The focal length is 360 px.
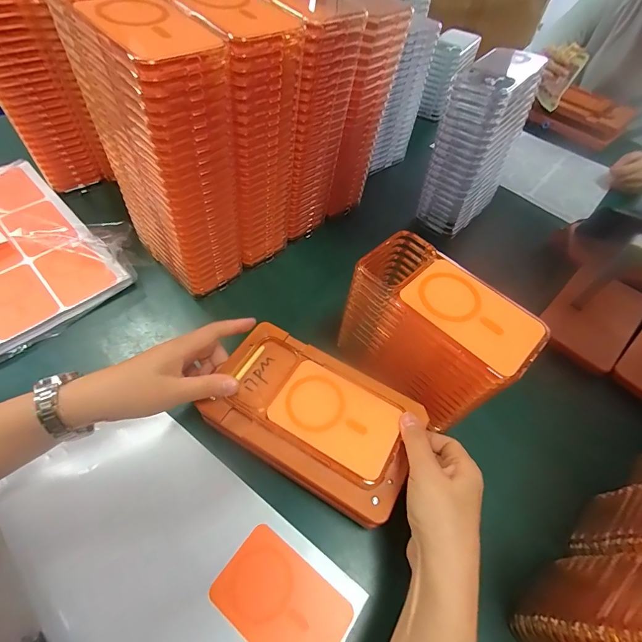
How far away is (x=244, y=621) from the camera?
0.969ft

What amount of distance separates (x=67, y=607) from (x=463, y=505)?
31.5 centimetres

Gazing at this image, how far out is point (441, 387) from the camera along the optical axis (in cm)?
34.0

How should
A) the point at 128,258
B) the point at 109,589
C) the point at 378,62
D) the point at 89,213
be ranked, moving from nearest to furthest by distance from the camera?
the point at 109,589 → the point at 378,62 → the point at 128,258 → the point at 89,213

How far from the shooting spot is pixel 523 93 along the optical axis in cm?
44.5

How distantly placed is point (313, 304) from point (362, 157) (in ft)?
0.750

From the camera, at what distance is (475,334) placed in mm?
297

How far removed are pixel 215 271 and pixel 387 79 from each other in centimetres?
32.5

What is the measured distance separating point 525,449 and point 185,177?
0.527m

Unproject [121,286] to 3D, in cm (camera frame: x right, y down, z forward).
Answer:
(-26.7, -4.6, 48.1)

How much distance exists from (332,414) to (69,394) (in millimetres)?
217

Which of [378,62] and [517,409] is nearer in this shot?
[378,62]

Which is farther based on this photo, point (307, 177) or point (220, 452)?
point (307, 177)

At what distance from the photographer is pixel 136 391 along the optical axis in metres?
0.301

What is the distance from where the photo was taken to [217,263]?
0.456 meters

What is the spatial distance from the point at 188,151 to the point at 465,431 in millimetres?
503

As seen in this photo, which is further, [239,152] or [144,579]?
[239,152]

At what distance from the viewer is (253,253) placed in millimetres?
507

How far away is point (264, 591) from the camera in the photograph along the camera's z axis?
30.8cm

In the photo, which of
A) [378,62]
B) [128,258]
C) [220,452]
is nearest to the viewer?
[220,452]

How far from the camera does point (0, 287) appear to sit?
1.541ft

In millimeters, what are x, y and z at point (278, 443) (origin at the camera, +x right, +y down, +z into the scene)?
(-38, 109, 320)

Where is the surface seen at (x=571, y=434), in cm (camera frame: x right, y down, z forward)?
(31.8, 14.4, 45.5)
